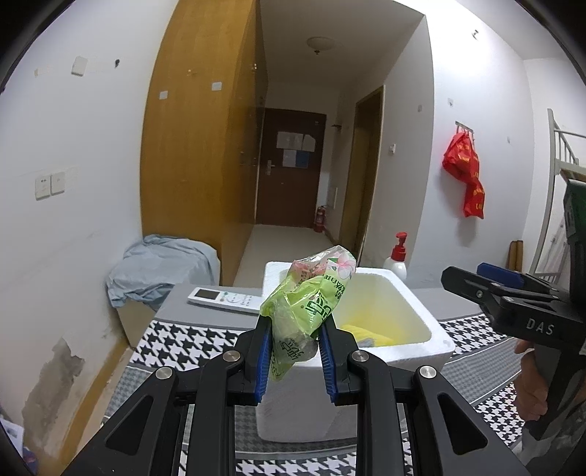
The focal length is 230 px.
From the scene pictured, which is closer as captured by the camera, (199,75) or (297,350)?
(297,350)

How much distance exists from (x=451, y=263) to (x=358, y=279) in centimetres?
162.5

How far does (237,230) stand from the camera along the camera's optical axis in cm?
207.3

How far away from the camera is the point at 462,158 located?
1045 millimetres

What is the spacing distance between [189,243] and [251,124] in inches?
61.87

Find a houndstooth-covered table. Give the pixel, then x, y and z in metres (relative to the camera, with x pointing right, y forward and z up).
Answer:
(183,344), at (-0.192, 0.332, -0.155)

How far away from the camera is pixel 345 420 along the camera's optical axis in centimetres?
17.9

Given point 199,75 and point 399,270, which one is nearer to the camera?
point 399,270

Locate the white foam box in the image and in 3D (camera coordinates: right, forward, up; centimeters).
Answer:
[421, 318], at (13.1, 19.9, -6.6)

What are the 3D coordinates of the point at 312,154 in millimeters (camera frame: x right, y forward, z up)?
(311, 3576, 1716)

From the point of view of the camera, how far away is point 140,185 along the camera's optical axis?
1.178m

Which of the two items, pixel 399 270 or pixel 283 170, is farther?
pixel 283 170

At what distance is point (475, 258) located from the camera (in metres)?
1.467

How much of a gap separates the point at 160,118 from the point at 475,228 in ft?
7.846

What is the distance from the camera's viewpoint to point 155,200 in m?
1.232

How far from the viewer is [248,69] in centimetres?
131.0

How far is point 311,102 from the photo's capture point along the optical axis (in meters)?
3.210

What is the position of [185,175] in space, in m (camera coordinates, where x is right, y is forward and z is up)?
(-0.661, 1.197, 0.482)

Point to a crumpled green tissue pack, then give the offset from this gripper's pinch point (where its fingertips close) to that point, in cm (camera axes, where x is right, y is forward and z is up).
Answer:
(305, 311), offset (0.5, -3.2, 0.9)

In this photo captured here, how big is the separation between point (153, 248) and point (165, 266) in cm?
27.3
